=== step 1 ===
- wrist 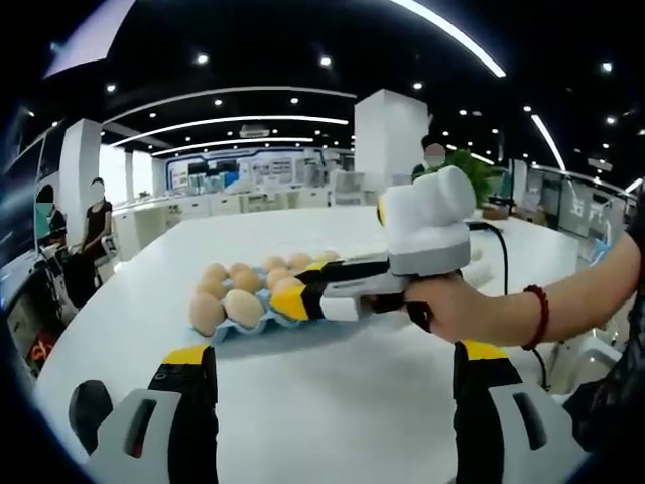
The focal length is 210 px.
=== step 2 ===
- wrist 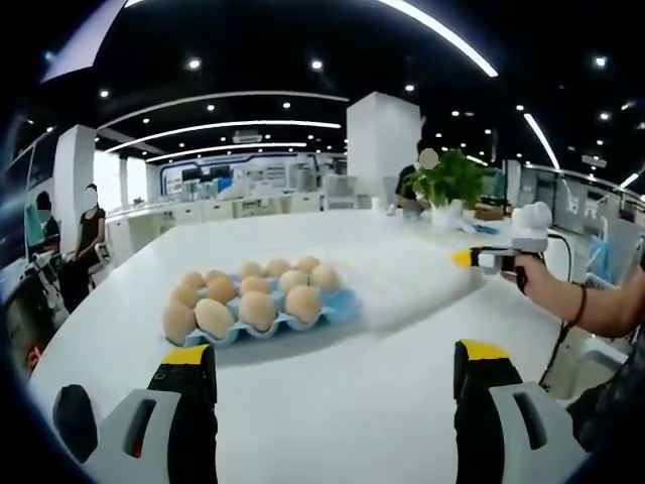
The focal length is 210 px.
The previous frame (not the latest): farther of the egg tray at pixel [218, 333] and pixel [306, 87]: Pixel [306, 87]
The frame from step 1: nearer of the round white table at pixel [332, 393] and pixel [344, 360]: The round white table at pixel [332, 393]
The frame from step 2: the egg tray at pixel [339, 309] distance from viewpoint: 9.7 inches
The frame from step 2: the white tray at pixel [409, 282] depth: 14.4 inches
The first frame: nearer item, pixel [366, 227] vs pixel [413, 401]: Pixel [413, 401]
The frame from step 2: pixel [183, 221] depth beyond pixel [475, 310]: 80.1 inches
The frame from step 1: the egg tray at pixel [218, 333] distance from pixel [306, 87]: 174.5 inches
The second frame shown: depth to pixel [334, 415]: 5.2 inches
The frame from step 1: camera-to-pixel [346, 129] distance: 216.1 inches
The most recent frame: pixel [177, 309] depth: 7.1 inches
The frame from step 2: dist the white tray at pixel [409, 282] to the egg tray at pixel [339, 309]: 7.0 inches
